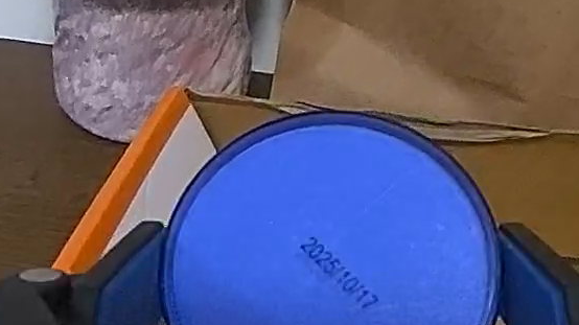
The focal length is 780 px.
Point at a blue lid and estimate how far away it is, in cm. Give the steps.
Location: (329, 280)
Endpoints: (161, 276), (499, 282)
Size in the image = √((499 - 161)² + (282 - 276)²) = 338 px
True size ≈ 6.1 cm
Depth = focal length × true size / size in the image = 780 × 6.1 / 338 = 14.1 cm
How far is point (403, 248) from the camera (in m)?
0.14
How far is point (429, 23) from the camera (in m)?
0.37
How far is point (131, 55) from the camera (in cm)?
36.5
